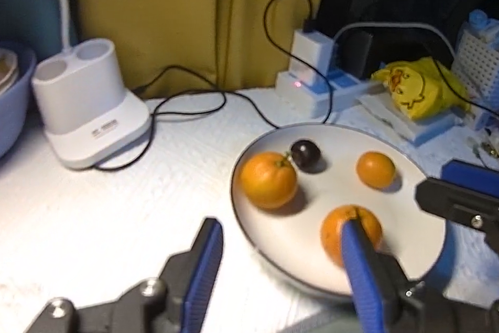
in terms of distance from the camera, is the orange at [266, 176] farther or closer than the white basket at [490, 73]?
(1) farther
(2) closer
(2) closer
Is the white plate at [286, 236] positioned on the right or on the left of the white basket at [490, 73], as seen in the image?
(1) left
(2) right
(1) left
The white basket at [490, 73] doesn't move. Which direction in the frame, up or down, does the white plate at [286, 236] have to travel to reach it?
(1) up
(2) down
(1) up
